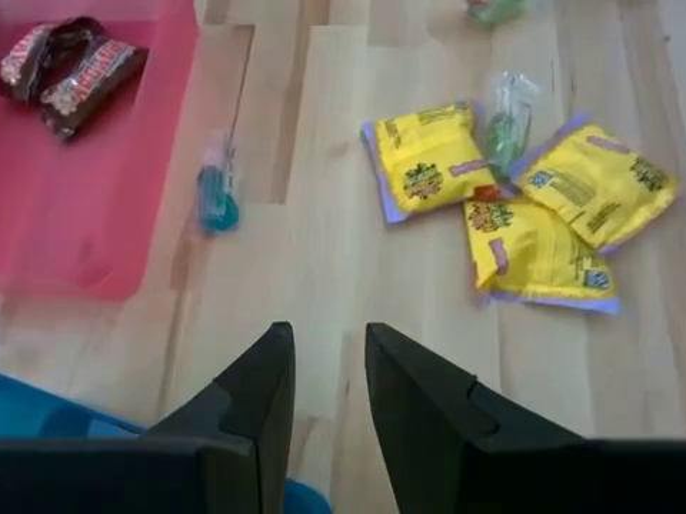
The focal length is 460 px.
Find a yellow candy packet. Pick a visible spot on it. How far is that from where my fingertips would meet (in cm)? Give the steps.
Where the fingertips would meet: at (331, 342), depth ≈ 11.0 cm
Yellow candy packet: at (585, 176), depth ≈ 26.6 cm
Forward = object depth - fingertip depth = 26.6 - 11.0 = 15.6 cm
Right of the fingertips ≈ 16.2 cm
Down from the fingertips ≈ -6.9 cm
Total distance = √(forward² + right² + down²) = √(15.6² + 16.2² + (-6.9)²) = 23.5 cm
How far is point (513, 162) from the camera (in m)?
0.28
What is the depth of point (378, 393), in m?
0.09
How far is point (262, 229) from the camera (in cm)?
29.6
